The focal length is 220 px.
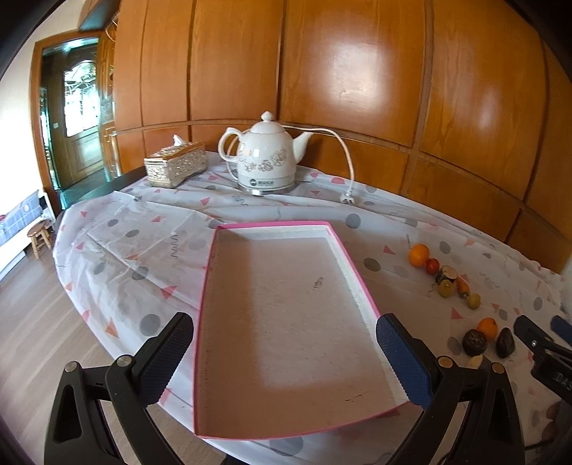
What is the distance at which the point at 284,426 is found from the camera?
0.484ft

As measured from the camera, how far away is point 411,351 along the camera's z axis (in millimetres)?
70

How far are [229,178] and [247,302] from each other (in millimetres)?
443

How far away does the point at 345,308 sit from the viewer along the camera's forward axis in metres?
0.261

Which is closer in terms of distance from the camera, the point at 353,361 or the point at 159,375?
the point at 159,375

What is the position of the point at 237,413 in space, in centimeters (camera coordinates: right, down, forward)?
(-4.2, 14.8, 15.5)

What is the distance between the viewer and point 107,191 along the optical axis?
1.838ft

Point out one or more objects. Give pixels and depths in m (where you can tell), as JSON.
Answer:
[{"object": "white ceramic kettle", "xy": [266, 157], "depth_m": 0.465}, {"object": "stool", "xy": [39, 236]}, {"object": "gold tissue box", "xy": [175, 164], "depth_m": 0.533}, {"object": "pink-rimmed shallow tray", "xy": [272, 226], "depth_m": 0.360}]

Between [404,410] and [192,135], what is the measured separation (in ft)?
3.134

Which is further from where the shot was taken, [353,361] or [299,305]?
[299,305]

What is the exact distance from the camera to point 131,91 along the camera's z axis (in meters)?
0.698

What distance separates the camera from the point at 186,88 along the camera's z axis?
598mm

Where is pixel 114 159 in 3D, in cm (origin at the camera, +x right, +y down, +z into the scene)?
(-117.6, -61.9, 109.1)

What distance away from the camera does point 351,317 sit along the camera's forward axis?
0.250 metres

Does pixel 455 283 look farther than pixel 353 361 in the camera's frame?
Yes

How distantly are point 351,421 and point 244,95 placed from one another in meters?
0.774

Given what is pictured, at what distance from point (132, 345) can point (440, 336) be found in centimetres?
40.4

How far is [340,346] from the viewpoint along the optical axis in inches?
8.58
